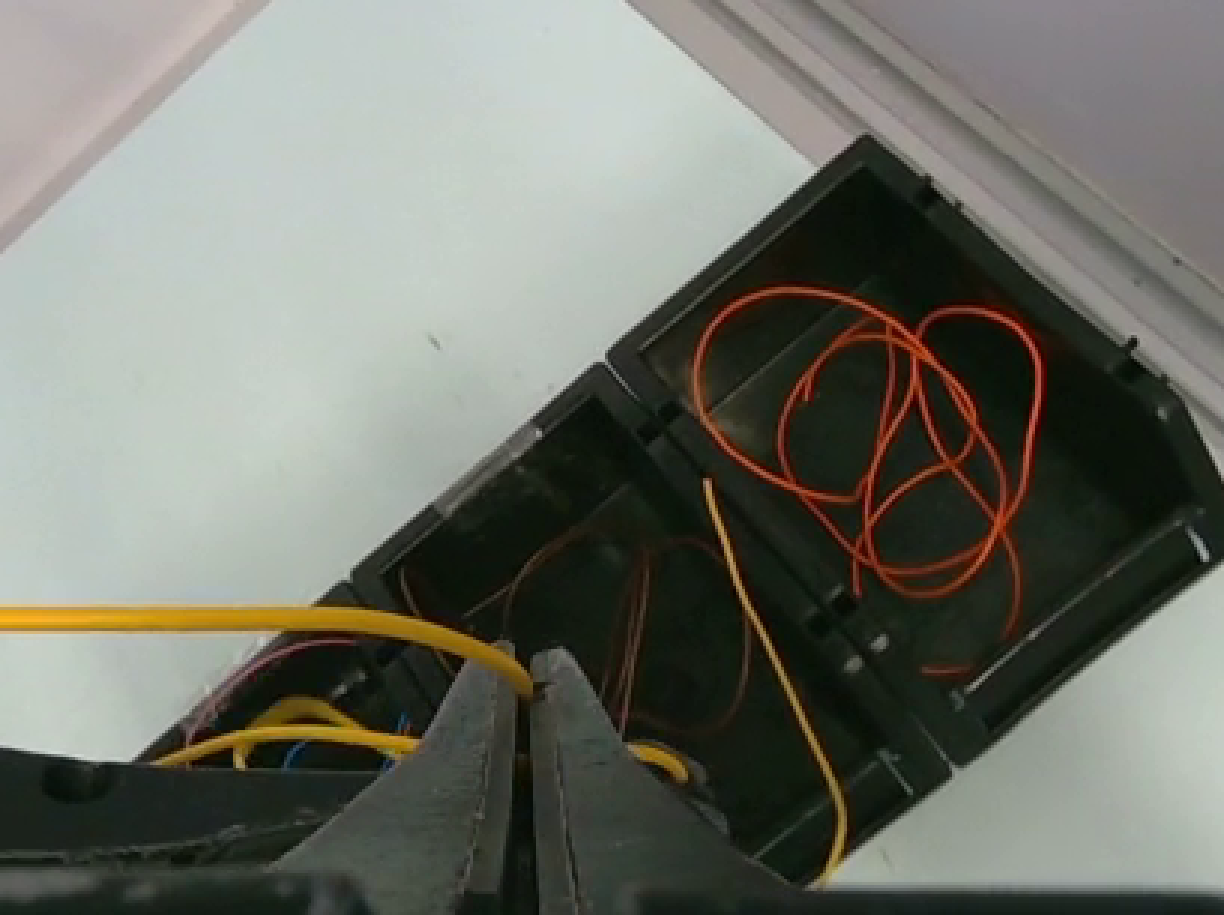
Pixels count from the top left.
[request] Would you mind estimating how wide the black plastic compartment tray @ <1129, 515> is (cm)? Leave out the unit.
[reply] 12.0
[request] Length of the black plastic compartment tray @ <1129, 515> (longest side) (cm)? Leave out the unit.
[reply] 18.2
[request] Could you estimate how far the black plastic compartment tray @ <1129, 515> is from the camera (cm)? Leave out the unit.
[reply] 40.3
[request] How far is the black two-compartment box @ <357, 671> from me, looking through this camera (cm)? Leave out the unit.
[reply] 45.1
